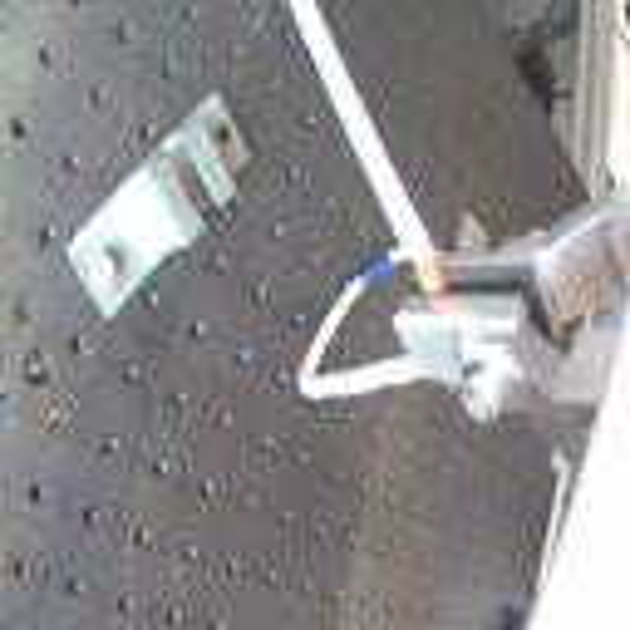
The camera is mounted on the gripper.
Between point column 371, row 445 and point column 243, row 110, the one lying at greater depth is point column 371, row 445.
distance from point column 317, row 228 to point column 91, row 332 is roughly 12.3 centimetres
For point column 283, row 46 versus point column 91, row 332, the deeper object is point column 283, row 46.
